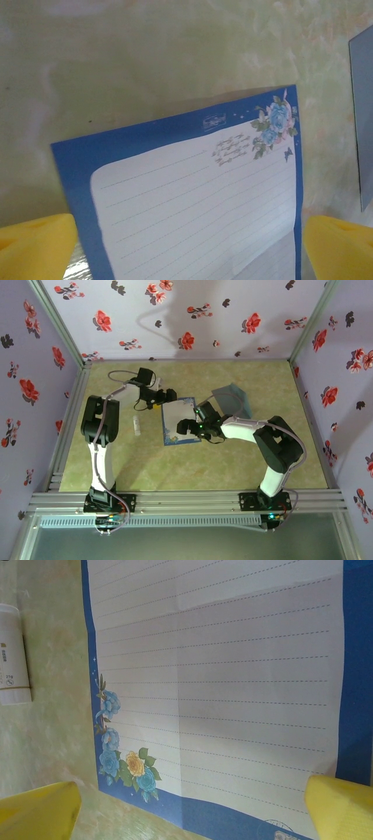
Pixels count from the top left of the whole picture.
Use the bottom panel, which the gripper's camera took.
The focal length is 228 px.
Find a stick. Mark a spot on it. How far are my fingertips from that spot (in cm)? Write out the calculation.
Where the fingertips would meet: pixel (192, 789), depth ≈ 9.3 cm
Stick: pixel (13, 659), depth ≈ 22.0 cm
Forward = object depth − fingertip depth = 22.0 − 9.3 = 12.7 cm
Right of the fingertips ≈ -17.3 cm
Down from the fingertips ≈ -7.7 cm
Distance = √(forward² + right² + down²) = √(12.7² + (-17.3)² + (-7.7)²) = 22.8 cm
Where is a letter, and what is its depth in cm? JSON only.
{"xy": [221, 677], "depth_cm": 11.2}
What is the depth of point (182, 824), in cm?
13.6
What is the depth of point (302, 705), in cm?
9.3
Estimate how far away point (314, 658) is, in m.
0.088
